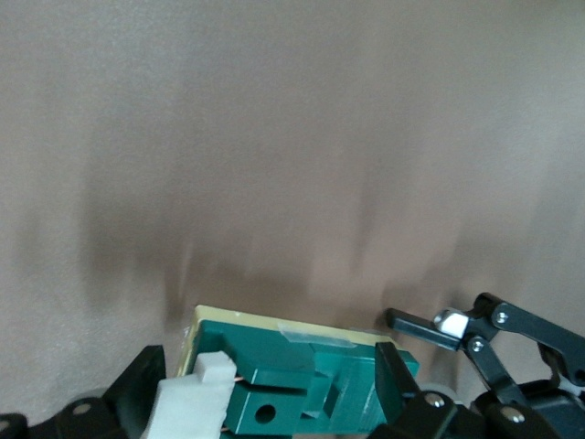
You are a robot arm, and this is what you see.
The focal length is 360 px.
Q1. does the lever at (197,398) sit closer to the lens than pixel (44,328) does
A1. Yep

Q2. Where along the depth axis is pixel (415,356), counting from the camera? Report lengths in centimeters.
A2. 22.4 centimeters

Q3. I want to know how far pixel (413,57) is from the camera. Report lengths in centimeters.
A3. 18.5 centimeters

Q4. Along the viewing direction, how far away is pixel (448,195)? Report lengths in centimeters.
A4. 21.0 centimeters

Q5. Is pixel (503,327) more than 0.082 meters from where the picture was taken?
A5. Yep

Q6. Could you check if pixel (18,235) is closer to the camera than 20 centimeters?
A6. Yep

